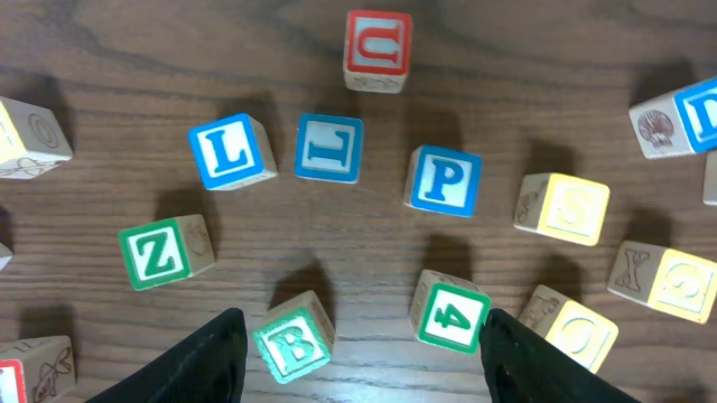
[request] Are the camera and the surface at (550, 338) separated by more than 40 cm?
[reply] No.
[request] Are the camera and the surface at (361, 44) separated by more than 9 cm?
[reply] Yes.
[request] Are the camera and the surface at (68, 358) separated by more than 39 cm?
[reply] No.
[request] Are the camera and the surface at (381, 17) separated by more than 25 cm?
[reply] No.
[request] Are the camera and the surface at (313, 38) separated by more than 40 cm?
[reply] No.
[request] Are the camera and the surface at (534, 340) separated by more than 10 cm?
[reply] No.
